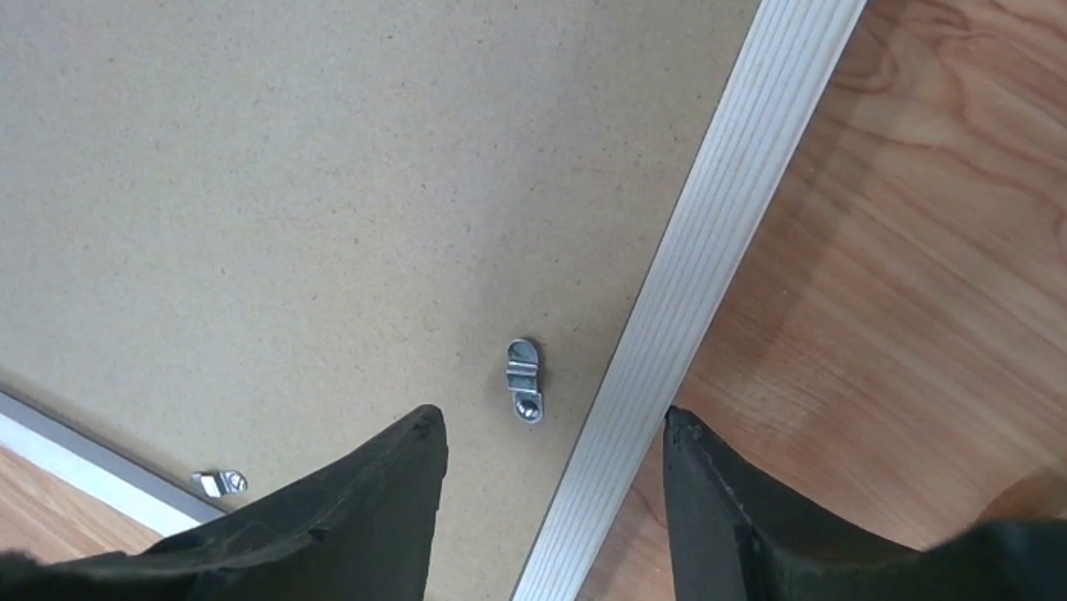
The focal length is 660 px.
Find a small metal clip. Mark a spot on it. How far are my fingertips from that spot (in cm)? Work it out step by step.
Where the fingertips would meet: pixel (544, 424), depth: about 14.9 cm
Small metal clip: pixel (220, 482), depth: about 20.5 cm
Ahead = object depth - fingertip depth = 20.5 - 14.9 = 5.6 cm
Right of the fingertips: about -10.5 cm
Down from the fingertips: about 2.5 cm
Straight-line distance = sqrt(ahead^2 + right^2 + down^2) = sqrt(5.6^2 + (-10.5)^2 + 2.5^2) = 12.2 cm
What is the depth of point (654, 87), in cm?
12.8
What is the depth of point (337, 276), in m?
0.16
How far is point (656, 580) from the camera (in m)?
0.18
